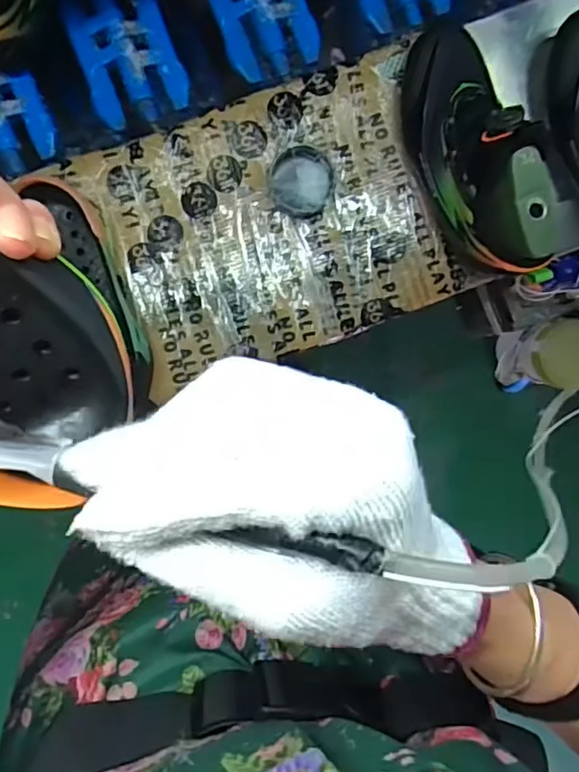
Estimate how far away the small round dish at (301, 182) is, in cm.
55.0
